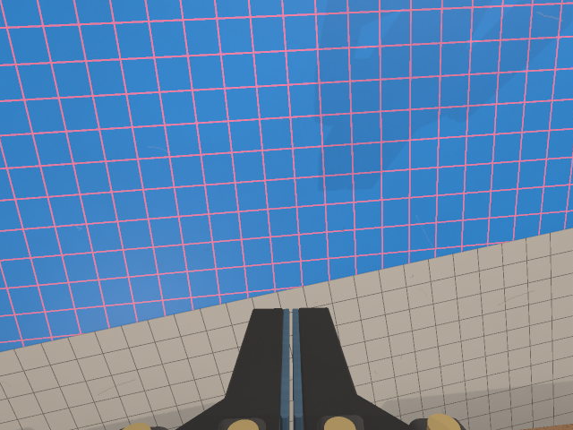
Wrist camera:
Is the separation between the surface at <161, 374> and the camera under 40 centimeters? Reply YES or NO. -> YES
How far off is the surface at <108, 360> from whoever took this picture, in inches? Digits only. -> 5.9
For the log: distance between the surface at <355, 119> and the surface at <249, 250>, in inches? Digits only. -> 2.4
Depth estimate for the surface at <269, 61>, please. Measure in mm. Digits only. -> 126
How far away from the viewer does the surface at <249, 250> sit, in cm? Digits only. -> 14.2
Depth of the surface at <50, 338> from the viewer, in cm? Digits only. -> 14.8
